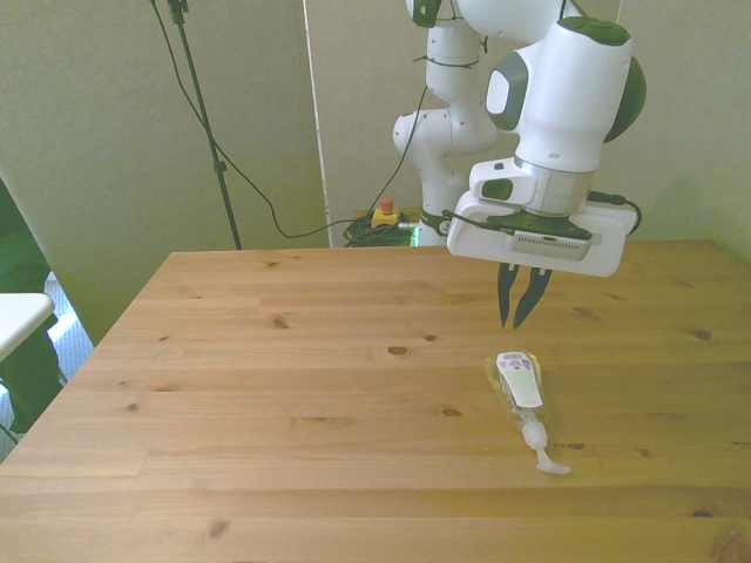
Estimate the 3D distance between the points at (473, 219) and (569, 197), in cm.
10.4
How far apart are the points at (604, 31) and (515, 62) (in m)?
0.098
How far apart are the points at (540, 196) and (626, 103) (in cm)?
15.7
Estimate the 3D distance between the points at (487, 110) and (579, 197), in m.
0.154
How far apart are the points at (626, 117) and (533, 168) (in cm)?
14.8
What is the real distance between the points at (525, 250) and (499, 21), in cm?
34.1
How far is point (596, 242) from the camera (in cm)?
52.1
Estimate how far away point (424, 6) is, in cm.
77.9
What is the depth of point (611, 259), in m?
0.525
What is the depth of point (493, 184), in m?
0.491
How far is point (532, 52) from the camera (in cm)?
48.0
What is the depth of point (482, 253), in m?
0.549
